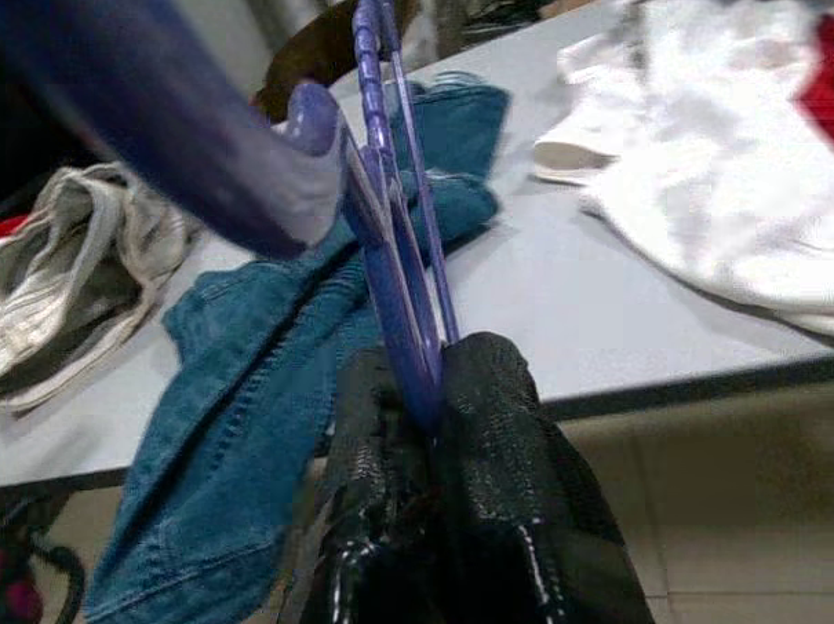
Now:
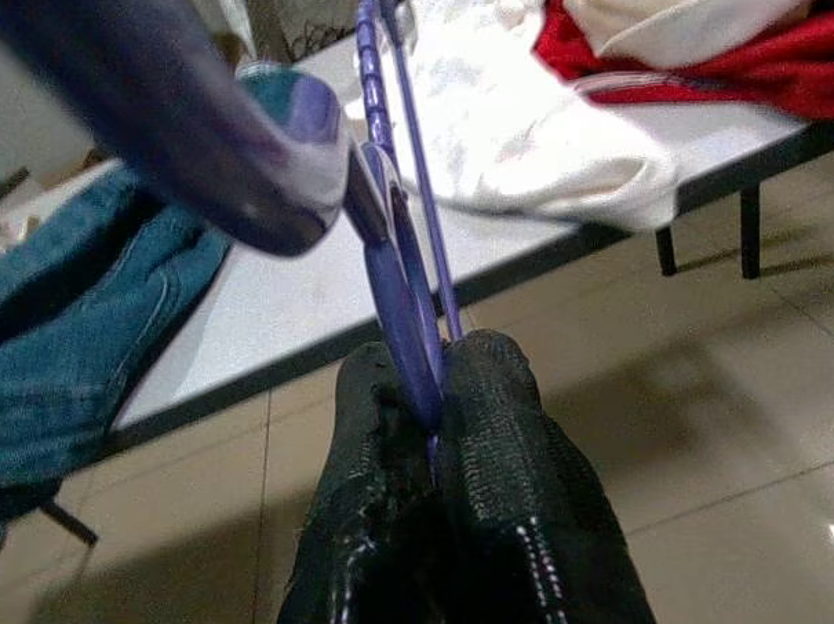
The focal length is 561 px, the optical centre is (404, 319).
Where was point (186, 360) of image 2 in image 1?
hidden
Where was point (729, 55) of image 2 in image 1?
out of view
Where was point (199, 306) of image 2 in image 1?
hidden
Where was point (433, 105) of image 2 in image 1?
[661, 152]
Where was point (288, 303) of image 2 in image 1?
hidden
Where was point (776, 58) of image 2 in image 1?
out of view
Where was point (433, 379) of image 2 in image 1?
on the gripper
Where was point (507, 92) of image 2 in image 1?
[767, 160]
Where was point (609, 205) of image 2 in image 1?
out of view
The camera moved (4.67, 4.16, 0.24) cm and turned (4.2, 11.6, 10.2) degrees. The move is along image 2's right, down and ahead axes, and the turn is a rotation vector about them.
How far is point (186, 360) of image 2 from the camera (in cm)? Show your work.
In image 1: hidden, so can't triangulate
Estimated depth ≈ 27.6 cm
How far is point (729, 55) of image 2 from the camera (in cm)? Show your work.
In image 1: out of view, so can't triangulate
Estimated depth ≈ 24.8 cm
